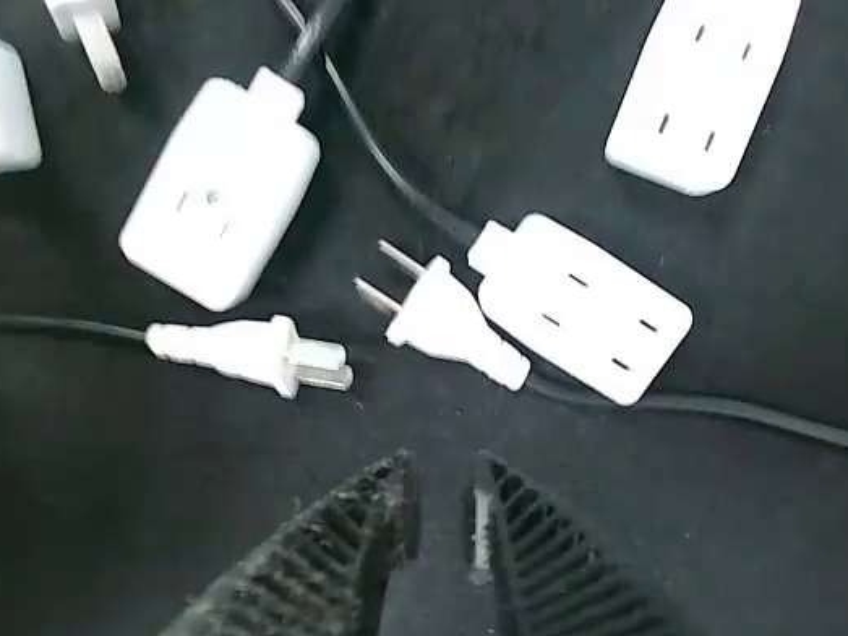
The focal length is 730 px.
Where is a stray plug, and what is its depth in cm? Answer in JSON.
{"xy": [256, 349], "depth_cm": 19.6}
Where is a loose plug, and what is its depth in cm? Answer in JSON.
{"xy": [445, 325], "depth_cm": 19.3}
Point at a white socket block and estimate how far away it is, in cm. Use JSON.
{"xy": [586, 309], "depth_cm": 18.5}
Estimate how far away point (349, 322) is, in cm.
20.3
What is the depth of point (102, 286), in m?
0.201
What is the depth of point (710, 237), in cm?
19.7
